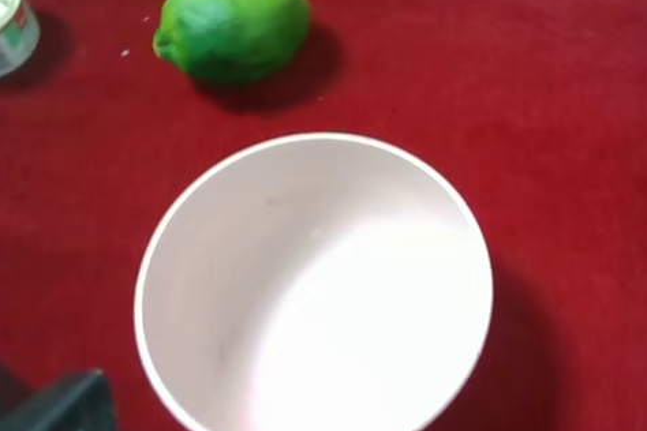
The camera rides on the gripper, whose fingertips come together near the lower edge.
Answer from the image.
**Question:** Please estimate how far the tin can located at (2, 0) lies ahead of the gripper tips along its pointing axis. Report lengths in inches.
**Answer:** Roughly 14.6in.

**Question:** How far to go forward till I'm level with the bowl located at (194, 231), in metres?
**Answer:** 0.248m forward.

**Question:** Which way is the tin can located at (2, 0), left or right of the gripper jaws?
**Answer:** Left for the tin can located at (2, 0).

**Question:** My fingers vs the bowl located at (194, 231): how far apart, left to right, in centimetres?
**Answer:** Close to 9.6cm to the left.

